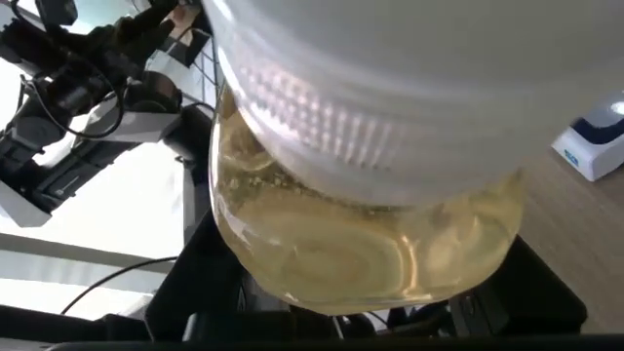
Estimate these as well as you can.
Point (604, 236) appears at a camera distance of 11.5 inches.
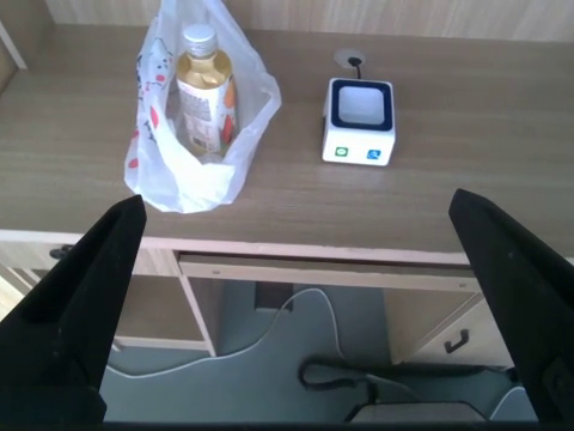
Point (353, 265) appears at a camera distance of 24.1 inches.
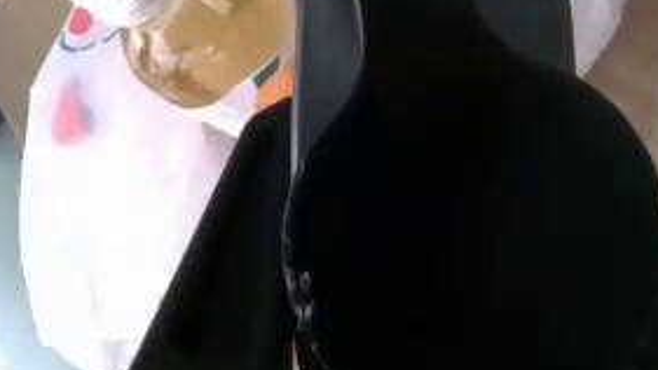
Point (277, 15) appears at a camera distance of 9.9 inches.
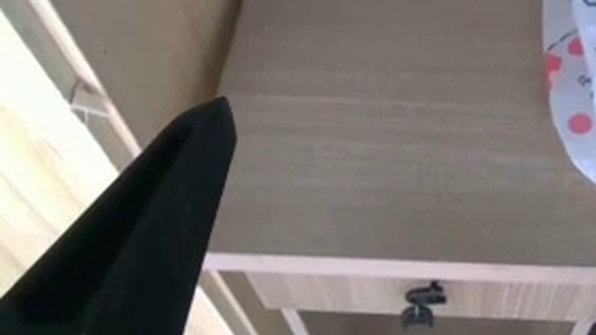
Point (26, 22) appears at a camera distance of 15.8 inches.
